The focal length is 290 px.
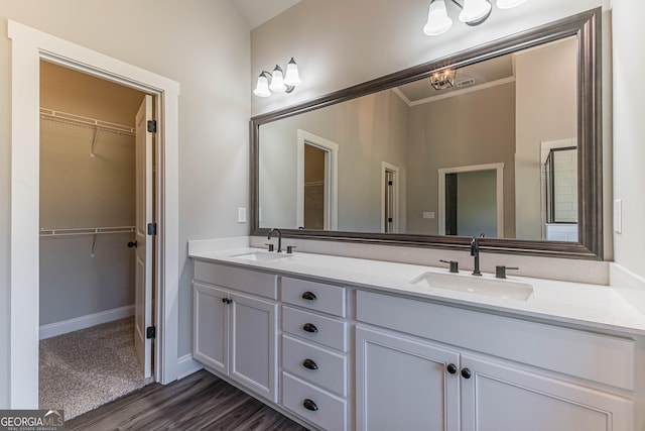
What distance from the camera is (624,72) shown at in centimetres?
108

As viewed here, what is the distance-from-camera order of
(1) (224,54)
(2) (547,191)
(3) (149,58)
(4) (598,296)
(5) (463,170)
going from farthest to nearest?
(1) (224,54), (3) (149,58), (5) (463,170), (2) (547,191), (4) (598,296)

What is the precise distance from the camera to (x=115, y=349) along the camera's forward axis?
243cm

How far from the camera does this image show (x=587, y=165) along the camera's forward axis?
1264 mm

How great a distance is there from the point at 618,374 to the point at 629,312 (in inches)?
7.8

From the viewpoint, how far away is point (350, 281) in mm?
1301

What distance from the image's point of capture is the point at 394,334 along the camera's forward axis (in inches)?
47.4

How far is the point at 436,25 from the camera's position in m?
1.53

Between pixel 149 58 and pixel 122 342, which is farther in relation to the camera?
pixel 122 342

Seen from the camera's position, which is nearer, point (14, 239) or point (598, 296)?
point (598, 296)

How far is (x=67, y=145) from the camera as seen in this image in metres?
2.76

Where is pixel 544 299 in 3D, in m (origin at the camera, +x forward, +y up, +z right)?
(1.03, -0.29, 0.78)

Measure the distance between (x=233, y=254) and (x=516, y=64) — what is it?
2.04 metres

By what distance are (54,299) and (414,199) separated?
129 inches

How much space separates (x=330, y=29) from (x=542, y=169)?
5.44 ft

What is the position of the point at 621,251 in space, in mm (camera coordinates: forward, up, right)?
(1119, -138, 1139)

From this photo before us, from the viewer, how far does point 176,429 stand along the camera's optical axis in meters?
1.58

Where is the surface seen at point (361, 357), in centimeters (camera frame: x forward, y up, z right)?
(129, -62, 17)

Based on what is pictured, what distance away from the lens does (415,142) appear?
5.84ft

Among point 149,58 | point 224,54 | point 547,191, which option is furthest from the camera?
point 224,54

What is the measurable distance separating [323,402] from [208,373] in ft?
3.73

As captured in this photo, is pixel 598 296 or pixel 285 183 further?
pixel 285 183

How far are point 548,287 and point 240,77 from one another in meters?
2.55
